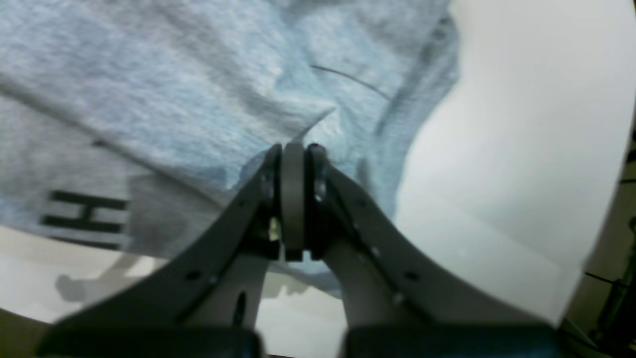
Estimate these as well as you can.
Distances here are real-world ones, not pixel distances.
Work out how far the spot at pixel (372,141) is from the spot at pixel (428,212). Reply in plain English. The segment joining the spot at pixel (372,141) and the spot at pixel (428,212) has a length of 87 mm.
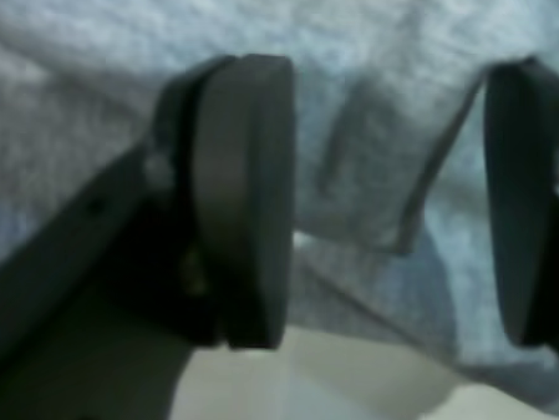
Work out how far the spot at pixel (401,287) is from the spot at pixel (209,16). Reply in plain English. The segment joining the spot at pixel (401,287) and the spot at pixel (209,16) has a length of 65 mm.
